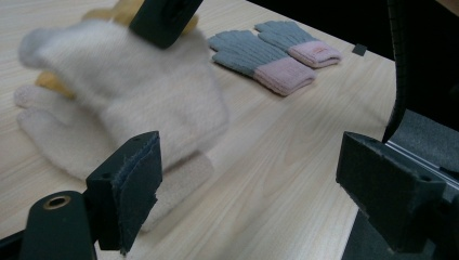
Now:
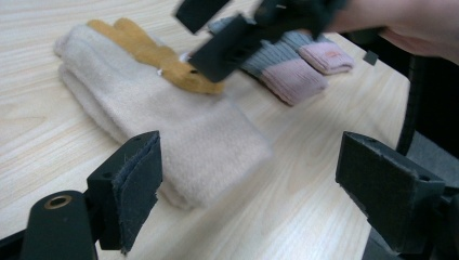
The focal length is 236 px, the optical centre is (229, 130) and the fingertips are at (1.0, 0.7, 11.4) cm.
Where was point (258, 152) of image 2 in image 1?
[256, 134]
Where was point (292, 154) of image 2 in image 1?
[287, 134]
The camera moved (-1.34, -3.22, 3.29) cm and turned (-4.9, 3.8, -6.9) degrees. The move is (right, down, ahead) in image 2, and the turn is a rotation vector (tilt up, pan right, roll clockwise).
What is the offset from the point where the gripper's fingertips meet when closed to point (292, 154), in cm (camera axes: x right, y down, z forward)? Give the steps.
Same point in image 1: (287, 134)
Lens distortion: small
Without the rotation = (287, 134) rotated by (4.9, -3.8, 6.9) degrees = (271, 120)
Shift in y = 120 - 154 = -34 px
Pixels from centre = 120 - 130 = -10 px
Depth = (focal length * move down - pixels from centre * move ahead) / shift = (236 * (-3.22) - (-10) * 3.29) / (-34) = (-759.92 - (-32.9)) / (-34) = -727.02 / (-34) = 21.4 cm
Right of the camera = (x - centre x) * depth / focal length = (292 - 229) * 21.4 / 236 = 5.7 cm
Down from the camera = (y - centre y) * depth / focal length = (154 - 130) * 21.4 / 236 = 2.2 cm
From the fingertips = (right, down, depth) - fingertips = (5.7, 2.2, 21.4) - (1.0, 0.7, 11.4) = (4.7, 1.5, 10.0) cm
Between the fingers? no
